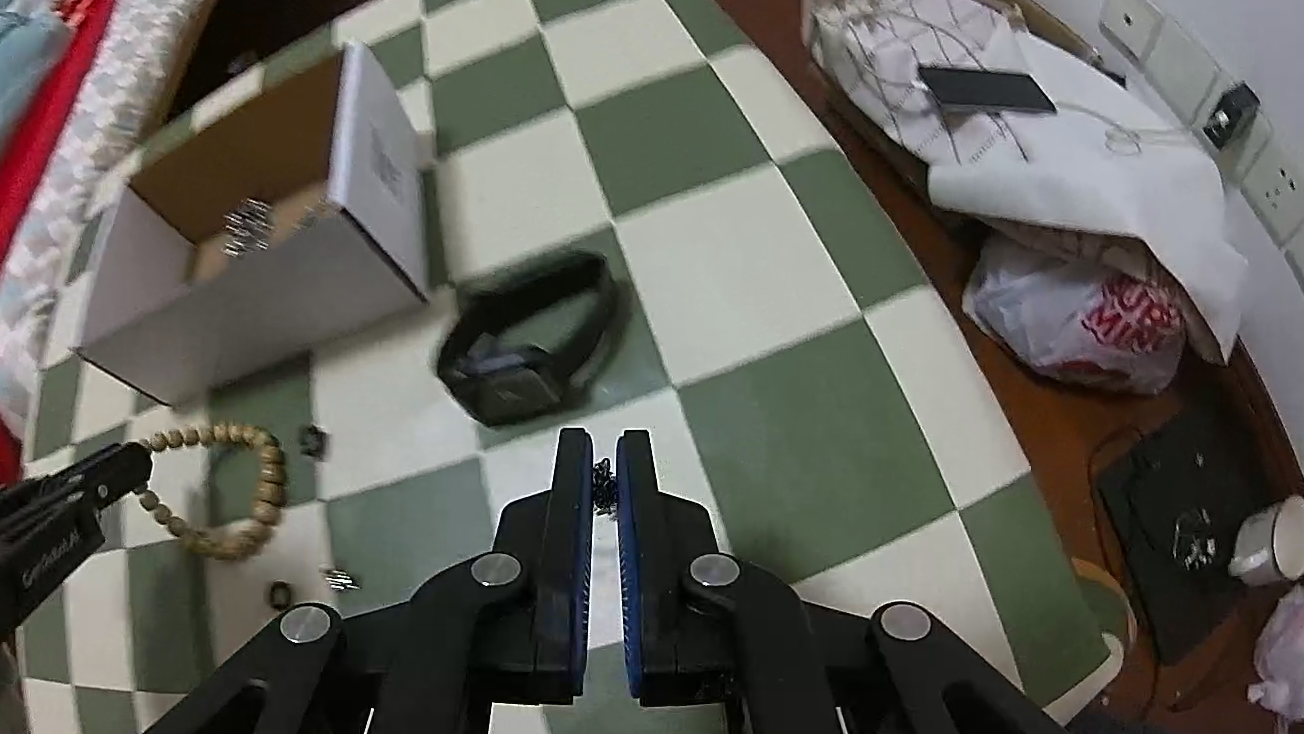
Question: The white cardboard box at <278, 311> is where the phone at <988, 91> needs to go. Does it have to move closer to the camera or farther from the camera? Answer in JSON.
Answer: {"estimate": "closer"}

Question: In the wrist camera image, does the white cardboard box at <278, 311> need to be moved right or left to be at the phone at <988, 91>? Answer in JSON.
Answer: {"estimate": "right"}

Question: Tell me whether the black watch at <528, 351> has to head closer to the camera or farther from the camera to reach the phone at <988, 91>. Answer in JSON.
Answer: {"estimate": "farther"}

Question: quick one: does the phone at <988, 91> move right or left to get to the black watch at <528, 351>? Answer in JSON.
Answer: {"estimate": "left"}

Question: For moving the white cardboard box at <278, 311> to the phone at <988, 91>, state the direction in the image: up or down. Answer in JSON.
Answer: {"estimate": "up"}

